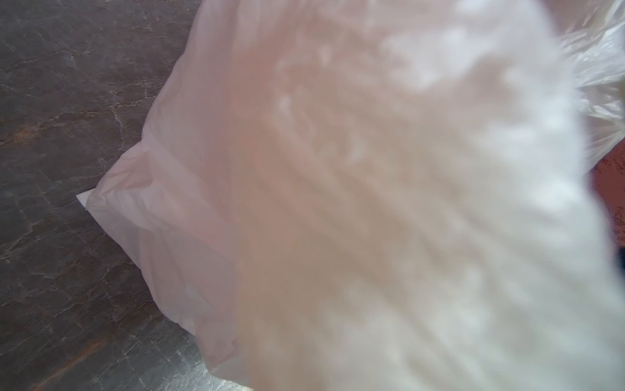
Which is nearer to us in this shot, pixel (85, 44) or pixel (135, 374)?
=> The closer one is pixel (135, 374).
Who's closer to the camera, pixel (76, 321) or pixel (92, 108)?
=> Pixel (76, 321).
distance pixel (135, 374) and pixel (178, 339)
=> Approximately 3.2 centimeters.
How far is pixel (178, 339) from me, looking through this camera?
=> Pixel (178, 339) sits about 18.5 centimeters away.
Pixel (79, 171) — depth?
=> It's roughly 18.9 centimeters from the lens.
